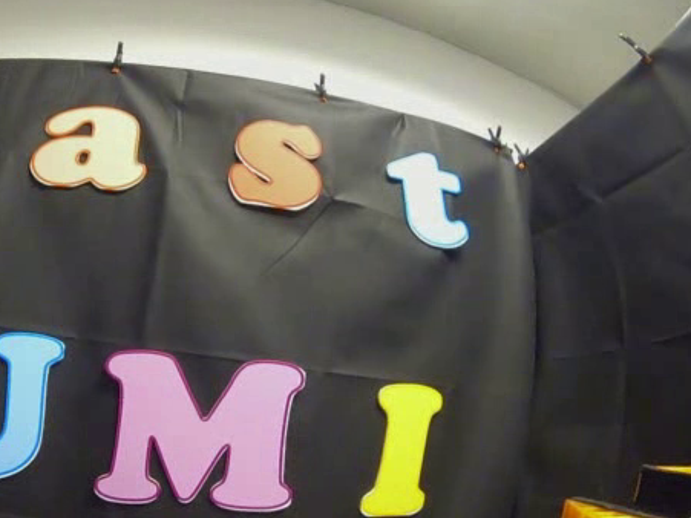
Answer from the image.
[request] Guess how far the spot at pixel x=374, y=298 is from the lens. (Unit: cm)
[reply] around 98.8 cm
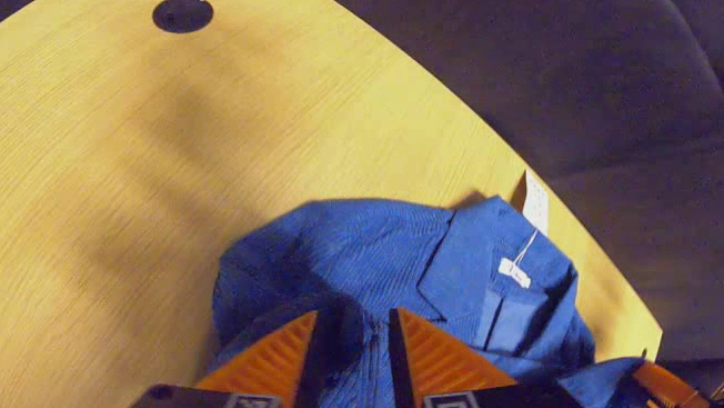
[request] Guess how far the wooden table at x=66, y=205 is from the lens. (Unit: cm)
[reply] around 19.7 cm
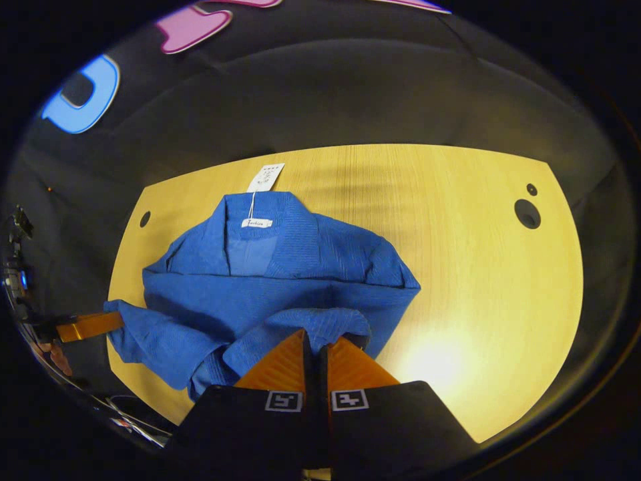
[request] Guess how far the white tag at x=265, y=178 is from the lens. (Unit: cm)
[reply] around 36.7 cm
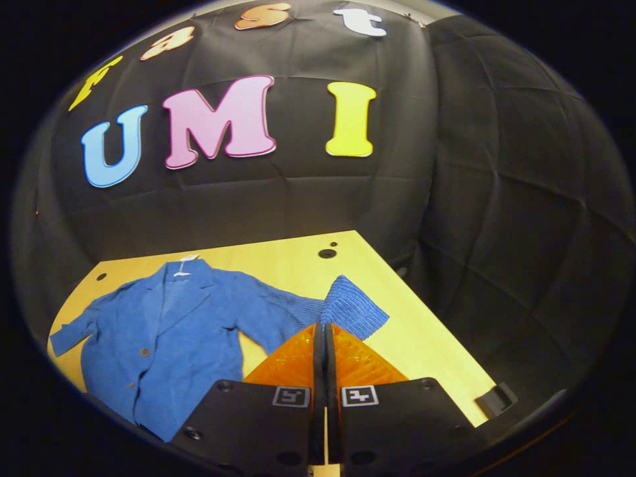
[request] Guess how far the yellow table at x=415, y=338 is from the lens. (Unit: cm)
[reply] around 28.6 cm
